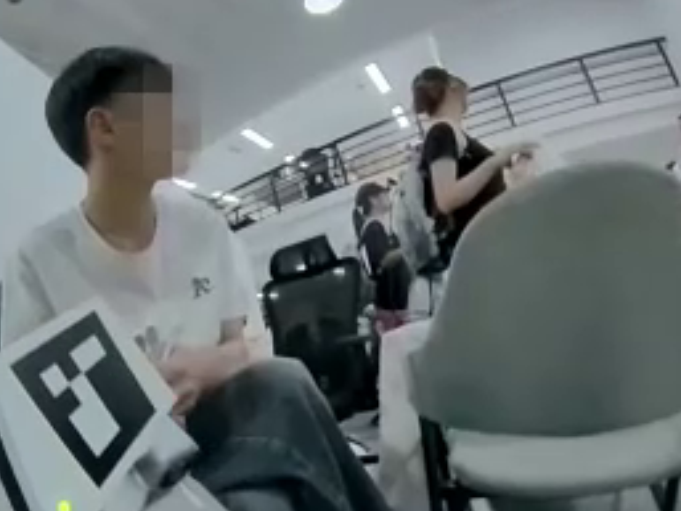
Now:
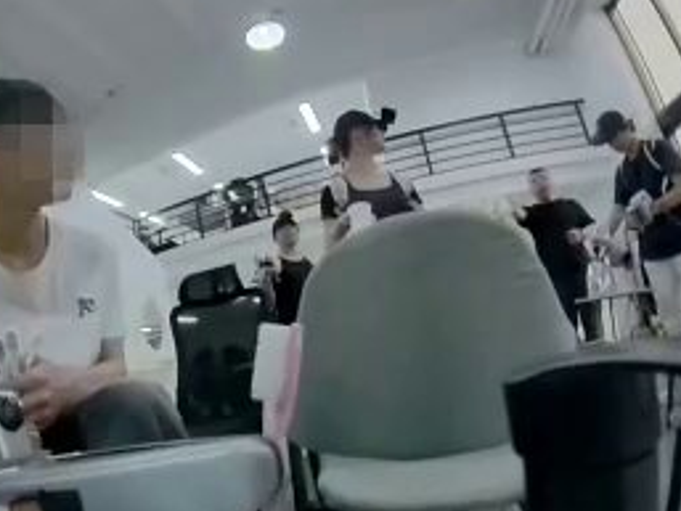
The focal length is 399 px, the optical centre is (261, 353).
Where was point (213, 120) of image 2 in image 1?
[280, 91]
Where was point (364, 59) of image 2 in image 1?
[428, 13]
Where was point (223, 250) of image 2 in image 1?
[306, 222]
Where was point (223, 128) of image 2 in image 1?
[291, 98]
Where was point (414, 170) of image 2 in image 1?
[495, 123]
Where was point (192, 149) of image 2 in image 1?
[260, 123]
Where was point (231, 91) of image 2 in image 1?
[295, 59]
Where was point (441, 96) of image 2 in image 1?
[512, 44]
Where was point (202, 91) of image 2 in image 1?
[265, 63]
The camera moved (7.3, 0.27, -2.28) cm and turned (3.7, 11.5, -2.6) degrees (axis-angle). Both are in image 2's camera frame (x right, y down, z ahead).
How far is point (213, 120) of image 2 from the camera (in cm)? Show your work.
In image 1: (280, 91)
Lens distortion: too large to triangulate
Estimated depth ≈ 584.8 cm
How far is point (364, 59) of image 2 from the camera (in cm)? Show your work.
In image 1: (428, 13)
Lens distortion: too large to triangulate
Estimated depth ≈ 507.7 cm
